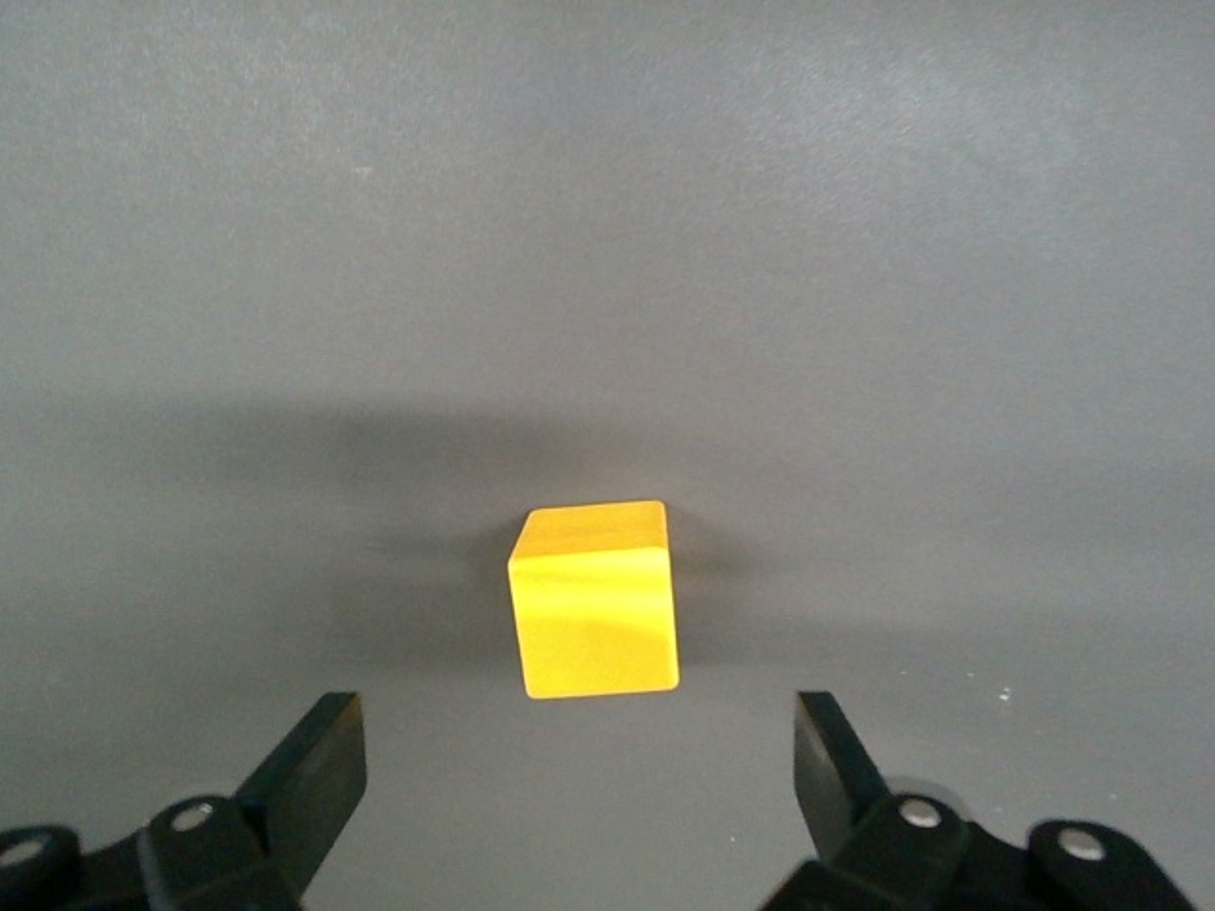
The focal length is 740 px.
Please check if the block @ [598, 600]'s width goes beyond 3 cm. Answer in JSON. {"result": true}
